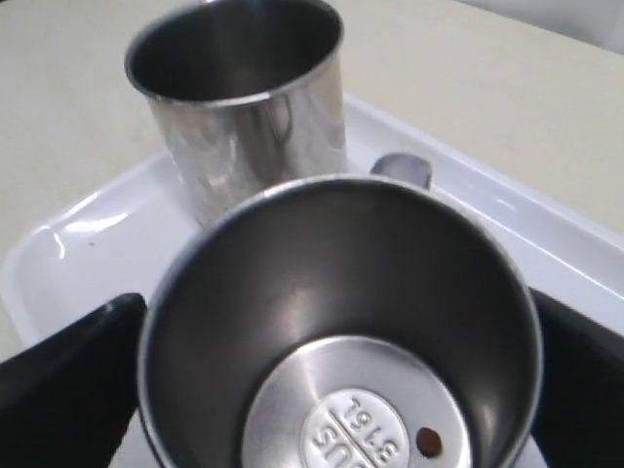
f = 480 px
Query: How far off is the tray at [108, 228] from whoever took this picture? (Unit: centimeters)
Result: 24.7 centimeters or so.
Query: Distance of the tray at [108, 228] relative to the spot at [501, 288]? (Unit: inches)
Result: roughly 8.1 inches
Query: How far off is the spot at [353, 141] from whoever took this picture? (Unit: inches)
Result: Around 10.9 inches.
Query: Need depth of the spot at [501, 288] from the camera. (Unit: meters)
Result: Approximately 0.101 meters.
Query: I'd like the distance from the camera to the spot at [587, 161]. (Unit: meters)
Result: 0.252 meters or so.
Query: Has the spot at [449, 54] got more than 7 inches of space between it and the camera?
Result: yes
